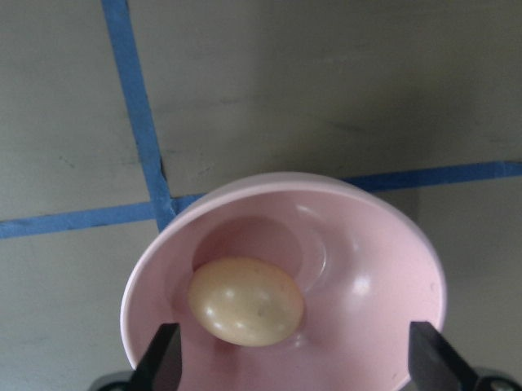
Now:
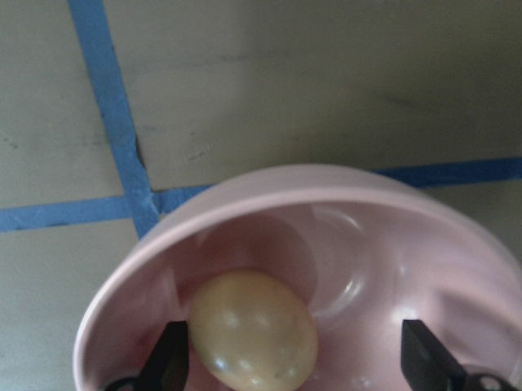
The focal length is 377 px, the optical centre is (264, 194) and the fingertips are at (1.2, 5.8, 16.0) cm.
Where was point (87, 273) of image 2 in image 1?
[119, 264]
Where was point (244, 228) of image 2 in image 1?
[239, 223]
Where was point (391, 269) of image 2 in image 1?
[348, 247]
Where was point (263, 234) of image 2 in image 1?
[254, 227]
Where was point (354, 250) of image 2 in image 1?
[322, 235]
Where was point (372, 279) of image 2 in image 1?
[337, 257]
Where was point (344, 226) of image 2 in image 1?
[313, 217]
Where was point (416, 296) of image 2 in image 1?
[369, 268]
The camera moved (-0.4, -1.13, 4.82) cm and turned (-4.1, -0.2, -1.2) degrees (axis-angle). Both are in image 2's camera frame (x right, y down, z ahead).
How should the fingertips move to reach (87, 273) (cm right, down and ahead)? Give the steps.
Match in image 1: (119, 264)
Lens distortion: small
Corrected for the turn = (119, 264) rotated by (4.1, 0.2, 1.2) degrees = (121, 233)
Parallax in y = 233 − 273 = -40 px
Pixels from centre = 233 − 194 = 39 px
Depth = (focal length × move down − pixels from centre × move ahead) / parallax = (377 × (-1.13) − 39 × 4.82) / (-40) = (-426.01 − 187.98) / (-40) = -613.99 / (-40) = 15.3 cm
Right of the camera = (x − centre x) × depth / focal length = (87 − 264) × 15.3 / 377 = -7.2 cm
Down from the camera = (y − centre y) × depth / focal length = (273 − 194) × 15.3 / 377 = 3.2 cm
From the fingertips = (right, down, depth) − fingertips = (-7.2, 3.2, 15.3) − (1.2, 5.8, 16.0) = (-8.4, -2.6, -0.7) cm
Would closing now pinch that exact spot? no
